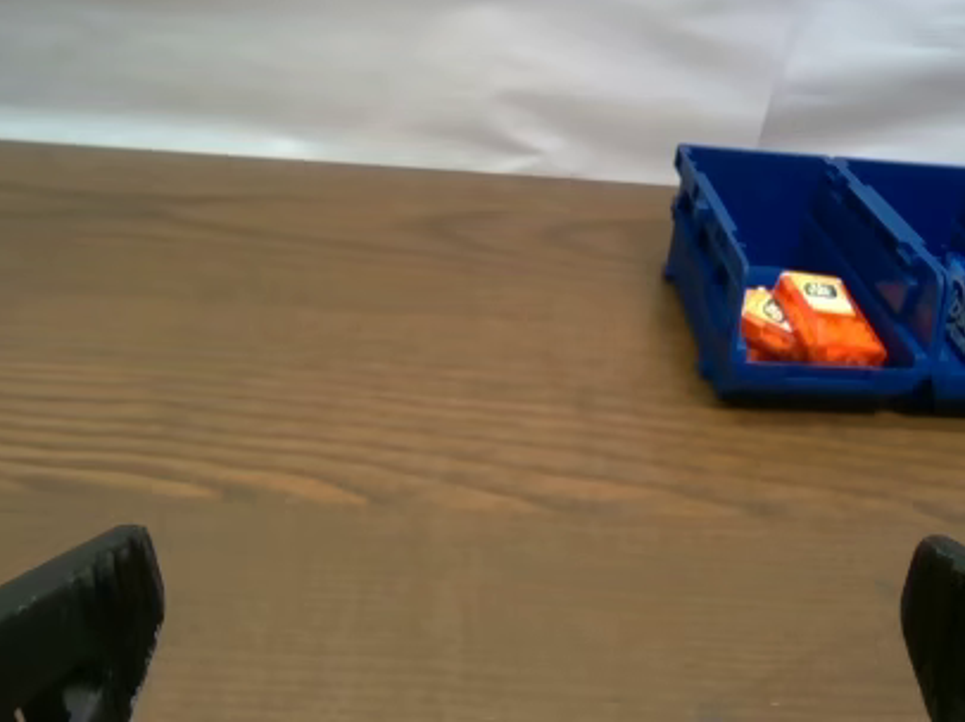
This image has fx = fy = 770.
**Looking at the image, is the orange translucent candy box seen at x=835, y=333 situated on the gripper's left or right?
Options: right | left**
right

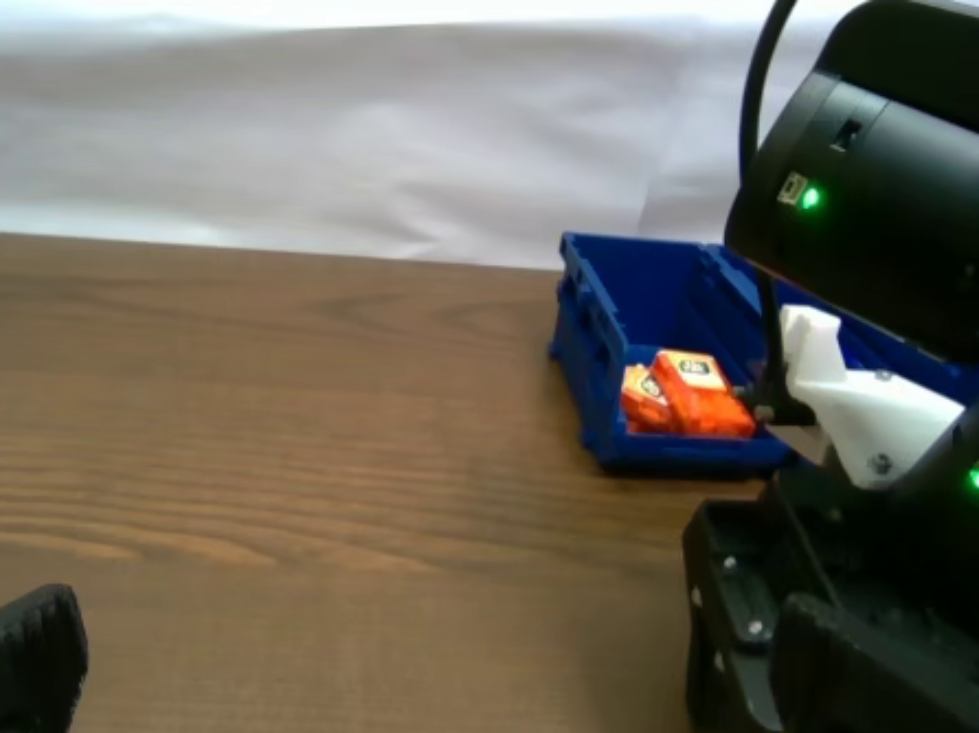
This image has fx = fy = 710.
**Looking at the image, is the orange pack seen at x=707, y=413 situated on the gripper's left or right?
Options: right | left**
right

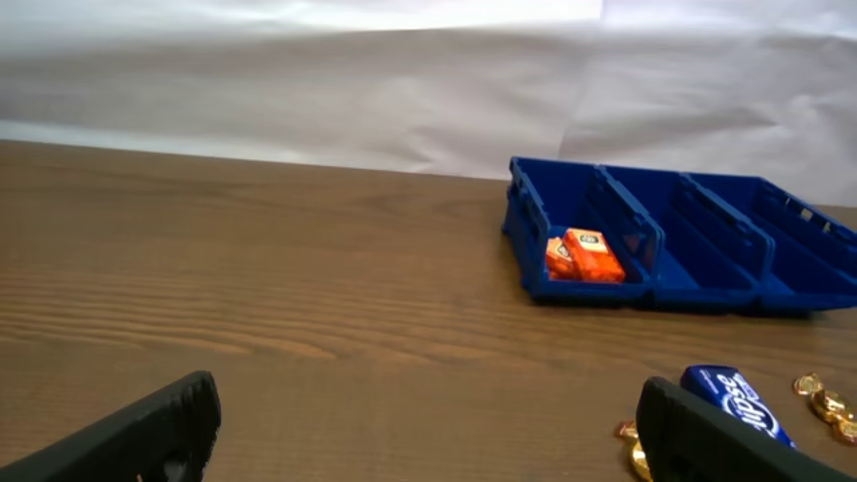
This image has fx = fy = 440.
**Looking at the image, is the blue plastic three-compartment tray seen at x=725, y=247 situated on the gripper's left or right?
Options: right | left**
right

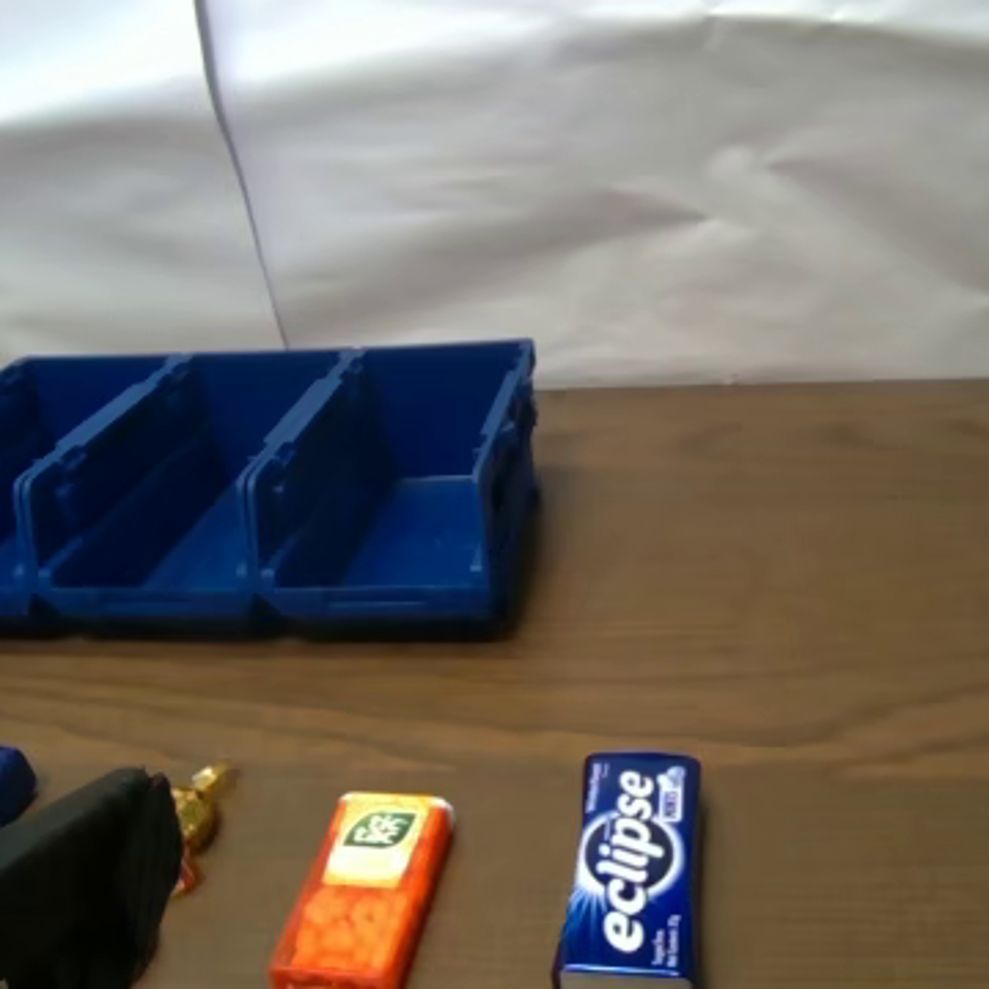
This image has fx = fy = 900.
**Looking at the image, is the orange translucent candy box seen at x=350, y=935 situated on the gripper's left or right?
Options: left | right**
left

